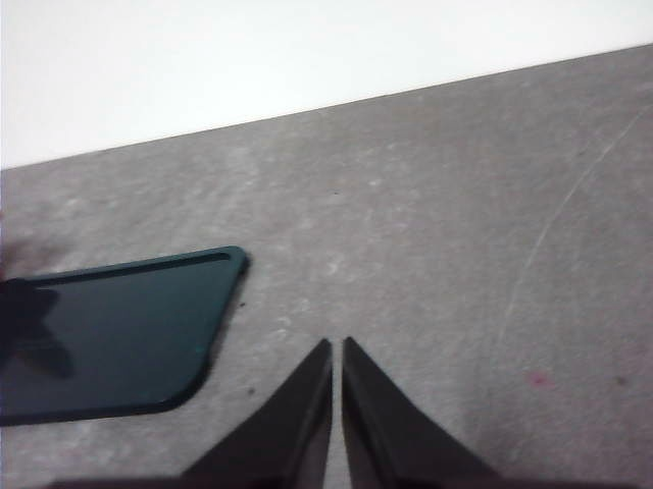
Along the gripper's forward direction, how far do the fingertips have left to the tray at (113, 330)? 19.7 cm along the approach axis.
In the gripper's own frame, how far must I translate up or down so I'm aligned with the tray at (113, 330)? Move 11.5 cm down.
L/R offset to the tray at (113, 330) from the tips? For the tray at (113, 330): 16.7 cm left.
